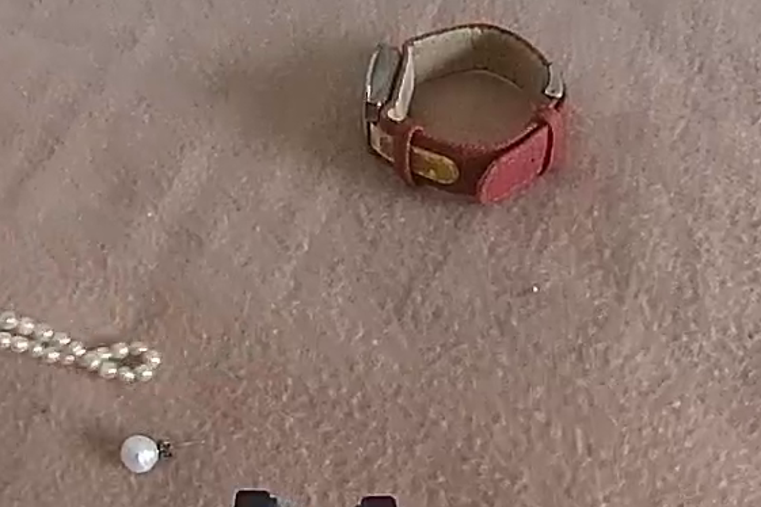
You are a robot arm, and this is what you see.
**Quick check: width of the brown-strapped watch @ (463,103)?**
2.1in

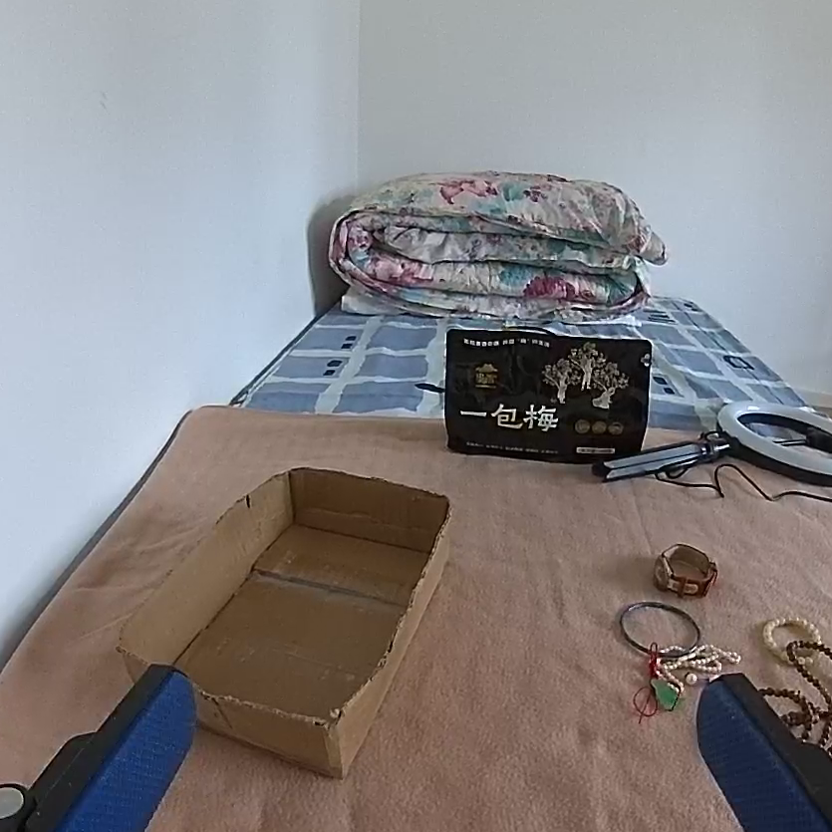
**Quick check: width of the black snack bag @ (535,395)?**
5.7in

